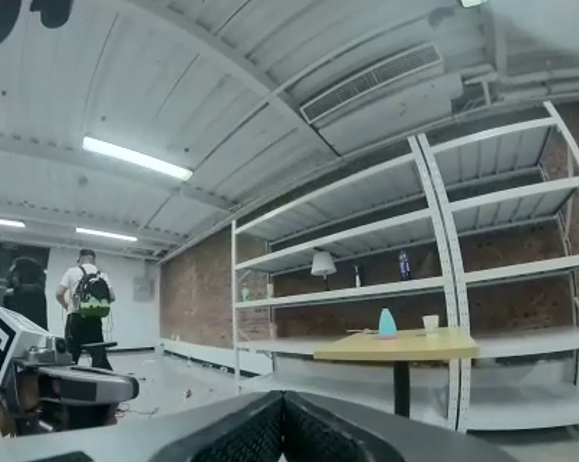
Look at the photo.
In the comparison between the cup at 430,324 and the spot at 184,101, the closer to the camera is the cup at 430,324.
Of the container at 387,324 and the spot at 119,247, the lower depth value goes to the container at 387,324.
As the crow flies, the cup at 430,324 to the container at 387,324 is 0.19 m.
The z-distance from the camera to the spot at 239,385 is 1.81 m.
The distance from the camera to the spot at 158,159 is 2.06 m.
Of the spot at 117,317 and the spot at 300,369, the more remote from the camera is the spot at 117,317.
